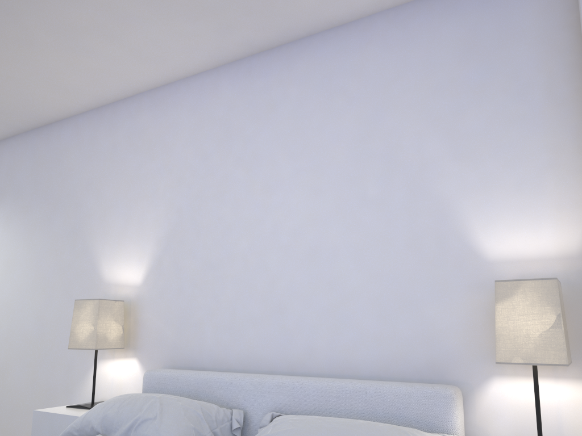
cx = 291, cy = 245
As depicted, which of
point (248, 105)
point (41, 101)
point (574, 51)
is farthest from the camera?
point (41, 101)

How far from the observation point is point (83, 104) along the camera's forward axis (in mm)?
3365

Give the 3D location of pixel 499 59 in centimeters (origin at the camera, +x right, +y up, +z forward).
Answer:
(85, 76, 205)

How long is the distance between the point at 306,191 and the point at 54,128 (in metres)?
2.22

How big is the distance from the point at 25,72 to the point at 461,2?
2.42 metres

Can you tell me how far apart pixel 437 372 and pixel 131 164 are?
2195mm

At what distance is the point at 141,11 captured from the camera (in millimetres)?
2375

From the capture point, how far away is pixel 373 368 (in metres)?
2.14

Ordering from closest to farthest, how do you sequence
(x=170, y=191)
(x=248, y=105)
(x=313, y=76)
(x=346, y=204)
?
(x=346, y=204), (x=313, y=76), (x=248, y=105), (x=170, y=191)

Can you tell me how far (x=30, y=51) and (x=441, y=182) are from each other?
7.44 ft

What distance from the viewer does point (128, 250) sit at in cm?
304

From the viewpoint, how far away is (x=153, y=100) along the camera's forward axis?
312 centimetres

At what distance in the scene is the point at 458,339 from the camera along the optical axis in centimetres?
198

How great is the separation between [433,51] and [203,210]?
141 centimetres

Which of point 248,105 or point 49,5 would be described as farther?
point 248,105

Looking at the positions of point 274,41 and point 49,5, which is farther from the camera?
point 274,41

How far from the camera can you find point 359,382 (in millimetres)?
2005

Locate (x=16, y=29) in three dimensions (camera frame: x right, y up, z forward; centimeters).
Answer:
(-137, 108, 252)

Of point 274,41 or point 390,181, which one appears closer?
point 390,181

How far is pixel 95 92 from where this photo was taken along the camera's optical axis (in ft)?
10.5

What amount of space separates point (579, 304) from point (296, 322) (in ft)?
3.81

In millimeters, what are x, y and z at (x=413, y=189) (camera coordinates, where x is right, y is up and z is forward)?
(526, 237, 2160)

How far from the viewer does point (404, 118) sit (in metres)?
2.23
